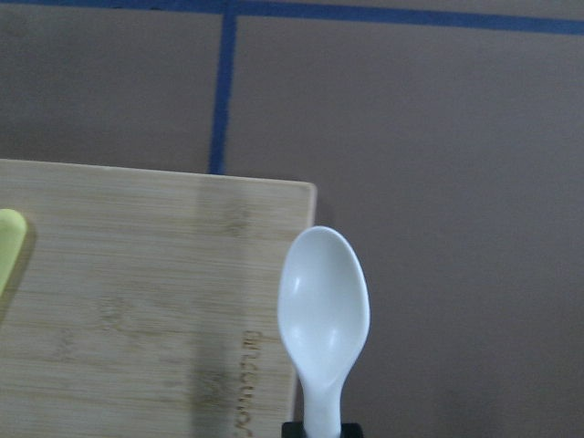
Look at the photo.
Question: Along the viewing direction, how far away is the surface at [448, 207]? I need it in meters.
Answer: 0.262 meters from the camera.

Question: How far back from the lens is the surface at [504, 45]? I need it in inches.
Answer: Estimated at 10.6 inches.

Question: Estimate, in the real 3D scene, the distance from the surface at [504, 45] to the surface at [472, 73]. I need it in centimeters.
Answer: About 2.9 centimeters, straight-line.

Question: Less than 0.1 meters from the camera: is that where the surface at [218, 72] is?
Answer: Nope

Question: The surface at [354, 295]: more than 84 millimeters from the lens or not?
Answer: Yep

